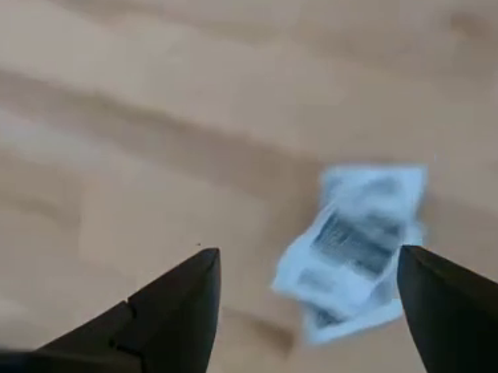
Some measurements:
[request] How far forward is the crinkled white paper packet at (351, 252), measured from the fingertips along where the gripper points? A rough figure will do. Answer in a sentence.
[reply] The crinkled white paper packet at (351, 252) lies ahead of the gripper tips, along the gripper axis, by 8 cm.
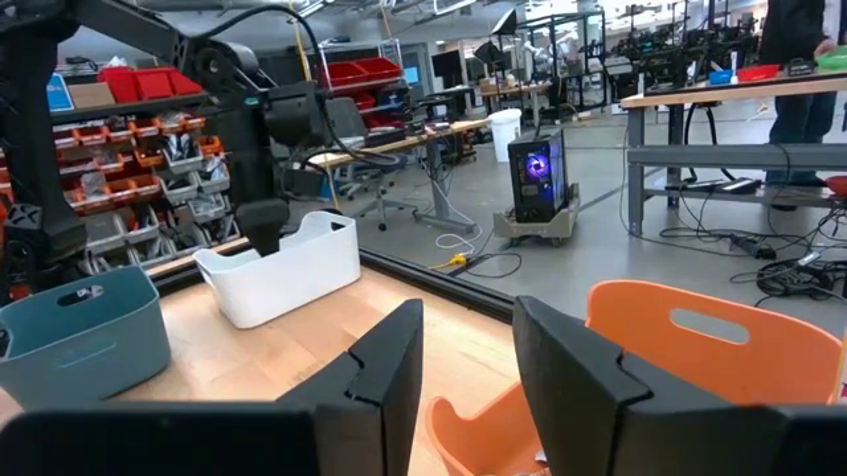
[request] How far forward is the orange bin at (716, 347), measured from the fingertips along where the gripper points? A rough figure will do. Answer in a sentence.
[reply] The orange bin at (716, 347) lies ahead of the gripper tips, along the gripper axis, by 14 cm.
